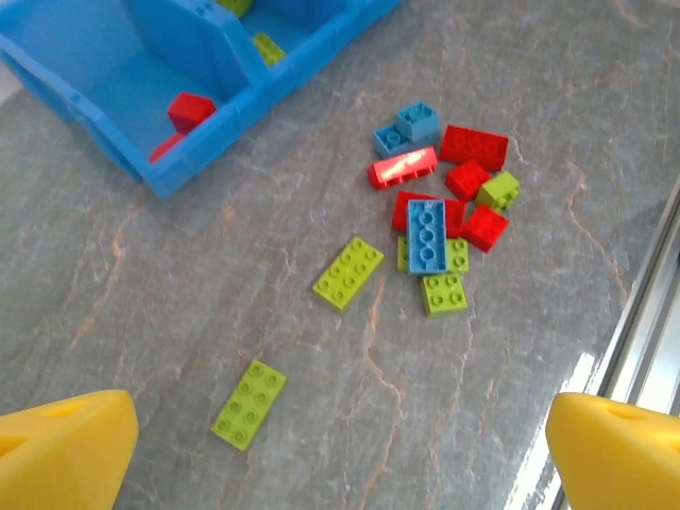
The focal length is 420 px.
[request] The loose legos at [446, 203] closer than 90 cm to the lens? Write 1 for yes and 0 for no.
[reply] 1
[request] Figure out whether the point at [427, 40] or the point at [19, 190] is nearer the camera.
[reply] the point at [19, 190]
[request] Give the pixel coordinates of a flat yellow-green brick.
[reply] [250, 402]
